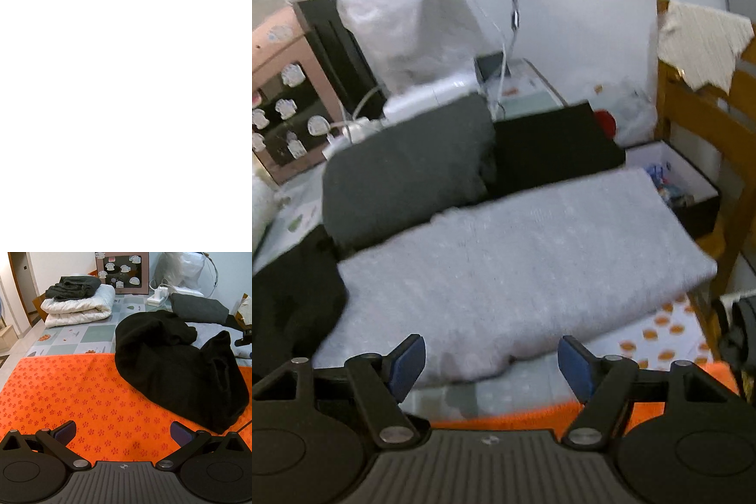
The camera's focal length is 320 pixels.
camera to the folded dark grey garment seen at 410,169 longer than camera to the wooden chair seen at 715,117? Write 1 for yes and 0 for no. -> 0
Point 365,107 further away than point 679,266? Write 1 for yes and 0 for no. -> 1
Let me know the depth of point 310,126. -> 0.514 m
